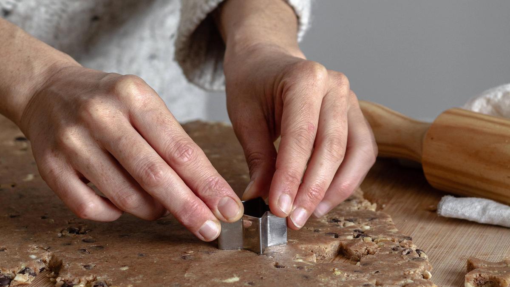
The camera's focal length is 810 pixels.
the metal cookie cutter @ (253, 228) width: 42 millimetres
